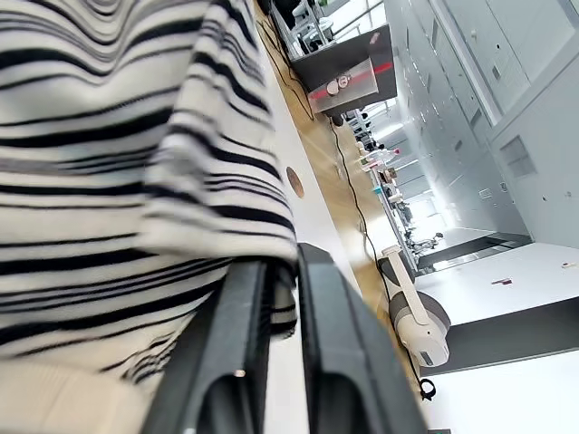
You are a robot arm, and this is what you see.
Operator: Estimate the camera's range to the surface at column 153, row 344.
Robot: Depth: 103 mm.
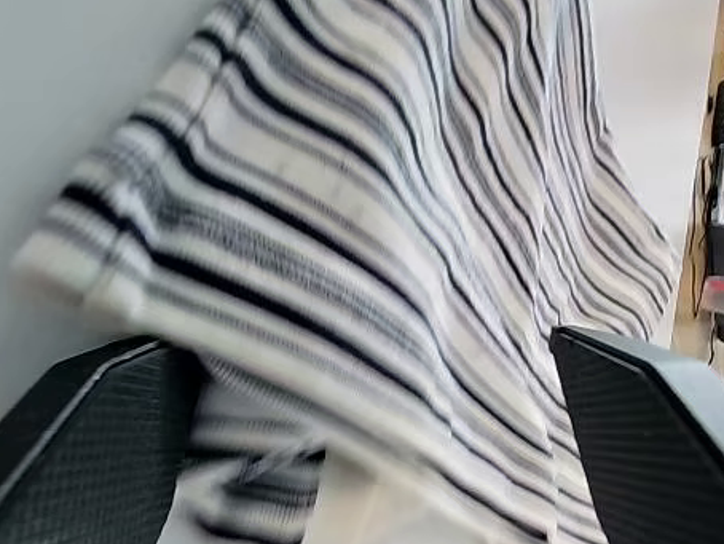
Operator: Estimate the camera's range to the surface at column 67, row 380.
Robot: Depth: 66 mm.
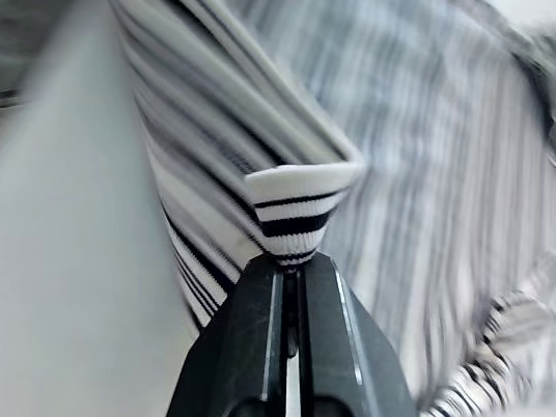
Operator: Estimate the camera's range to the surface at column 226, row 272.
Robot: Depth: 113 mm.
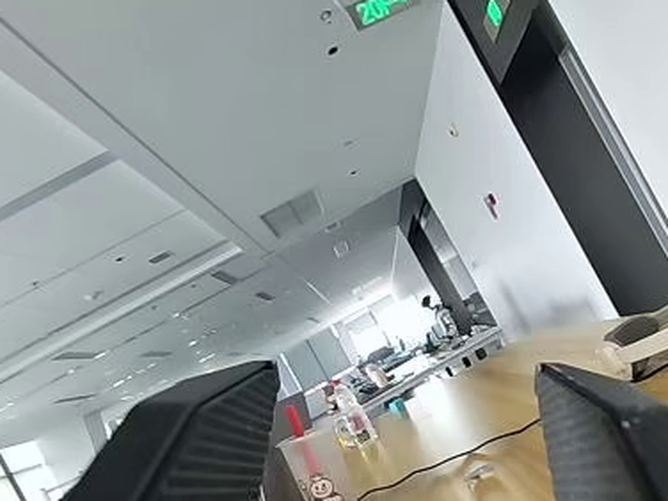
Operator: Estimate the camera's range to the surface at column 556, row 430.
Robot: Depth: 85 mm.
